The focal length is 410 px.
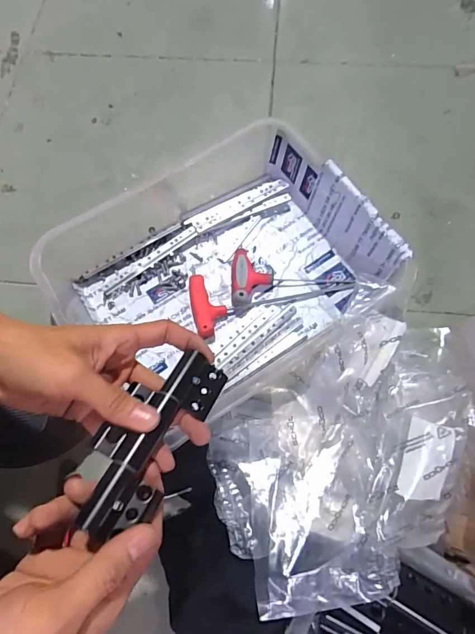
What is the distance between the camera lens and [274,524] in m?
0.336

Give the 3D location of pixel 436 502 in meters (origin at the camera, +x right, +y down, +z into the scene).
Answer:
(0.146, 0.136, 0.301)

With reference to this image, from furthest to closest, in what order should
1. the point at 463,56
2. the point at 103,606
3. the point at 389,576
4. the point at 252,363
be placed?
the point at 463,56 > the point at 252,363 > the point at 389,576 > the point at 103,606

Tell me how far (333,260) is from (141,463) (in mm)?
333

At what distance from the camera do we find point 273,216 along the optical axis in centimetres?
52.1

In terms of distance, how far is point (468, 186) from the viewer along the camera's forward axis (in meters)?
0.508

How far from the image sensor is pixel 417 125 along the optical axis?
1.794 feet

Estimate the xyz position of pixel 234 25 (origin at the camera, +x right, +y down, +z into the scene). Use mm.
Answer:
(-5, -427, 603)

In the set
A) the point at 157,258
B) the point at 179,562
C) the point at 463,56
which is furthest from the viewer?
the point at 463,56

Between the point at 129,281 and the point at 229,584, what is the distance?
13.16 inches

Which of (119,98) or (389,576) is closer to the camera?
(389,576)

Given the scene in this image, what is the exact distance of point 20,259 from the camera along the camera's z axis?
1.801ft

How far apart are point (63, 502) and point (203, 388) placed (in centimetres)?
11.6

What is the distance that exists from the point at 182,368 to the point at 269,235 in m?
0.267

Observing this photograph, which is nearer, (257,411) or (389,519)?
(389,519)

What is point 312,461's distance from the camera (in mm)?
363

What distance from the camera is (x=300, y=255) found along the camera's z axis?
50.6cm

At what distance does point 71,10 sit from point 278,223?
54.2cm

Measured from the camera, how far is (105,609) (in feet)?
0.743

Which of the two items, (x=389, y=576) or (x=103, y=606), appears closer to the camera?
(x=103, y=606)

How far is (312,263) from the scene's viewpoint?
1.639 ft

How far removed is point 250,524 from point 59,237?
1.165 ft

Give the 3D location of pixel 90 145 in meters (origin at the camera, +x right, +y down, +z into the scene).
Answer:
(-0.211, -0.246, 0.589)
